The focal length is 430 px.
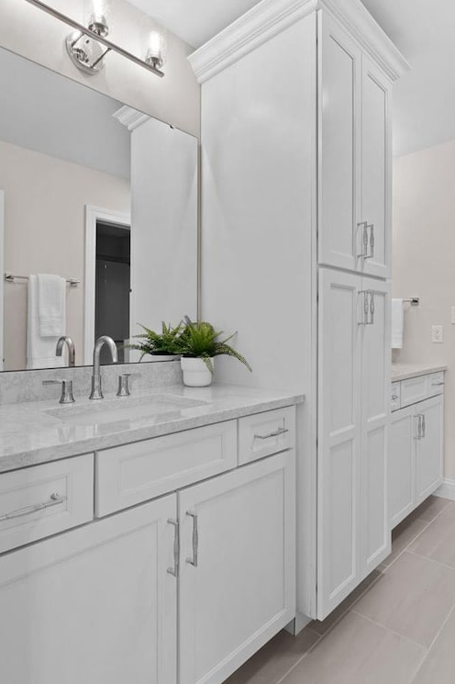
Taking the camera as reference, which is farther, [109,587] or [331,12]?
[331,12]

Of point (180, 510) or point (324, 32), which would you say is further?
point (324, 32)

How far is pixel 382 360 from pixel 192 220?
108 cm

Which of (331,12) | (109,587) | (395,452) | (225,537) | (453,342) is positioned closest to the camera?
(109,587)

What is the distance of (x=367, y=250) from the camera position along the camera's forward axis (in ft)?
5.76

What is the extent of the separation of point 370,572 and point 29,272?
5.95 feet

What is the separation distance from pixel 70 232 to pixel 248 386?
903 mm

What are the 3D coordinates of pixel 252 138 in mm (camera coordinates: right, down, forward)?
(103, -841, 1722)

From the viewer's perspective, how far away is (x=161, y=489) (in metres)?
1.10

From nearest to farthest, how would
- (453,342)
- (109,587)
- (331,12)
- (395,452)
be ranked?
(109,587)
(331,12)
(395,452)
(453,342)

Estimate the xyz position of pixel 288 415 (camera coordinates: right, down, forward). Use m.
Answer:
(0.22, 0.26, 1.52)

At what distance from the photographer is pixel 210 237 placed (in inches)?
75.8

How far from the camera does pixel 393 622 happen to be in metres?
1.71

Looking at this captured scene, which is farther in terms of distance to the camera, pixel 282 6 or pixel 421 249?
pixel 421 249

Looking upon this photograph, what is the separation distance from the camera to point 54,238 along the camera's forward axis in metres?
1.48

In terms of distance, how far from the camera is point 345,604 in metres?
1.83

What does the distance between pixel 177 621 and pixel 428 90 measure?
2.73m

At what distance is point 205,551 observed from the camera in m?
1.22

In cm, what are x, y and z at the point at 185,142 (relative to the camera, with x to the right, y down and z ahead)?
(-19, -92, 192)

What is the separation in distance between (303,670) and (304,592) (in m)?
0.22

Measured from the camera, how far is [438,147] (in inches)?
116

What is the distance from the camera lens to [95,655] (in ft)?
3.18

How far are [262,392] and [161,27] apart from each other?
157 centimetres
